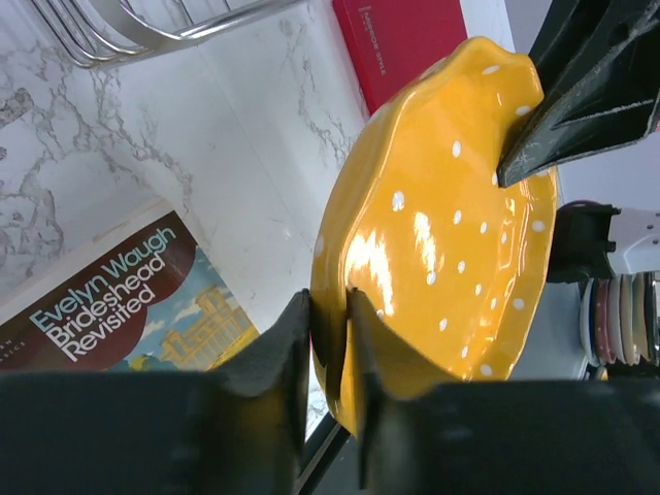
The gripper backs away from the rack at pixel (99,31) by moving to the right.
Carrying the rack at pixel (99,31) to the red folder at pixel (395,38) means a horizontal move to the right in the frame.
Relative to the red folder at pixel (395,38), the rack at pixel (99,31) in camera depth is closer.
